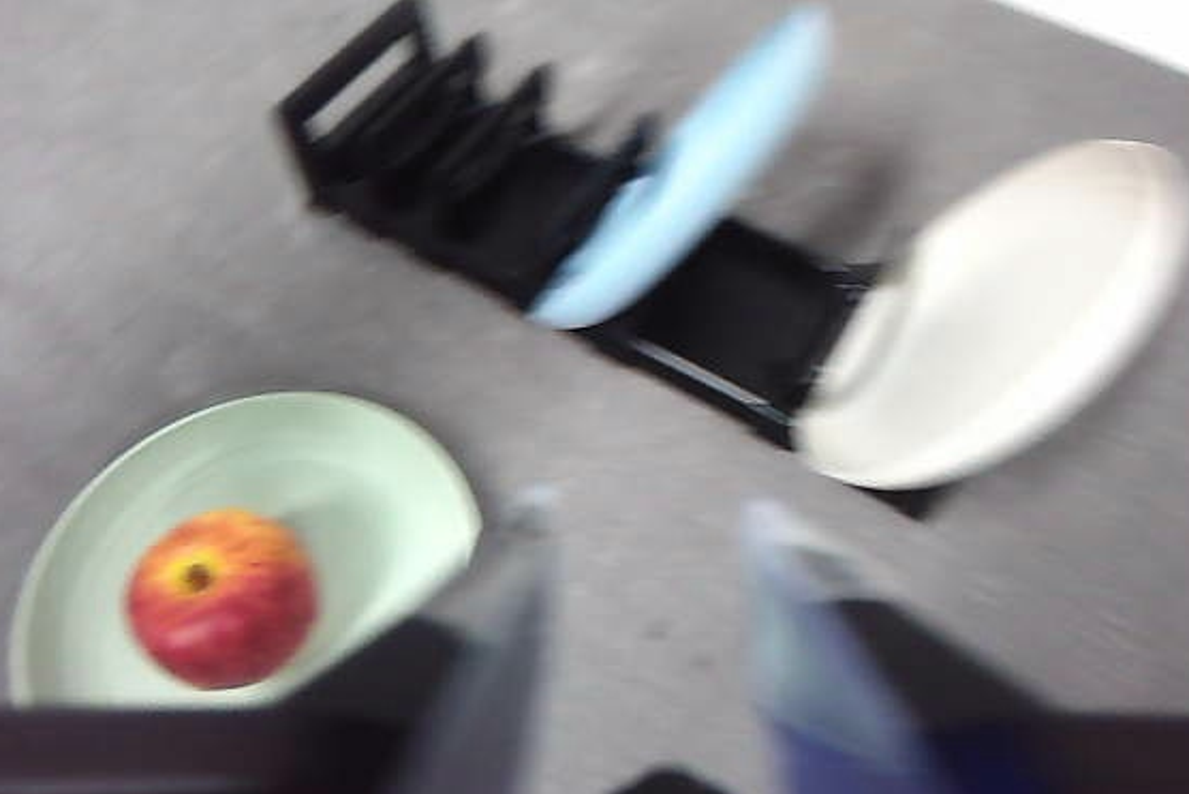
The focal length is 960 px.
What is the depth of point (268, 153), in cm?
60.0
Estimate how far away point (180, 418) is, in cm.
50.2
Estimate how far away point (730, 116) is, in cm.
37.9
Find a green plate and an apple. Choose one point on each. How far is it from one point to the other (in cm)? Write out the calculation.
Green plate: pixel (377, 501), depth ≈ 47.5 cm
Apple: pixel (221, 591), depth ≈ 38.6 cm
Difference across the image ≈ 4.2 cm
Depth difference = 47.5 − 38.6 = 8.9 cm
Distance = √(difference across the image² + depth difference²) = √(4.2² + 8.9²) = 9.8 cm
